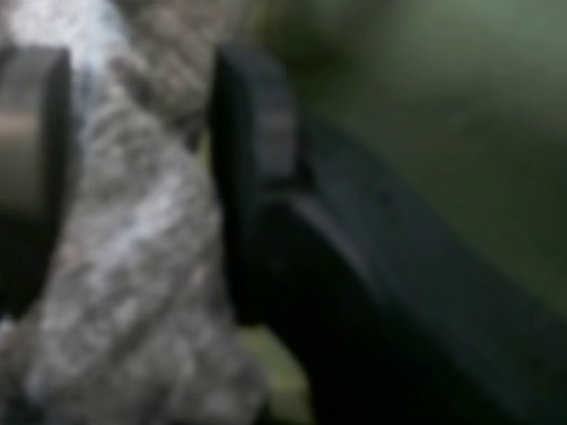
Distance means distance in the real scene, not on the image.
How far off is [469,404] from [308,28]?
4.78 inches

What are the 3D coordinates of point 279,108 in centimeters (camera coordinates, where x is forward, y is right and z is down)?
(9.1, -0.1, -1.4)

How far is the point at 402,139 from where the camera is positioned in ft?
0.530

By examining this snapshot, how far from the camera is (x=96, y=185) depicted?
102mm

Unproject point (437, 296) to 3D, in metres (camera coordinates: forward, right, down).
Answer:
(0.069, 0.014, 0.008)

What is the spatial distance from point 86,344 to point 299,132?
0.140 feet

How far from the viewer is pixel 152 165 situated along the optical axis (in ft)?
0.346

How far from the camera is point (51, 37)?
167mm

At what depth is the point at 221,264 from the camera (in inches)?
4.16

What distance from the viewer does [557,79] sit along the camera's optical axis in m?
0.161

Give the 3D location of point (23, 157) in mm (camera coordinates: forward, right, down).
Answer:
(84, -35, -7)

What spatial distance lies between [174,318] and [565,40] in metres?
0.113

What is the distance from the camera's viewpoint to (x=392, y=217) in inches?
3.11

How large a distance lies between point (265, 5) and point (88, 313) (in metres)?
0.102

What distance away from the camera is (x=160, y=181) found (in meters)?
0.105

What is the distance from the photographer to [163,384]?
10.2 centimetres

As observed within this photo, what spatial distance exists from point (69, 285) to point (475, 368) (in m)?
0.058
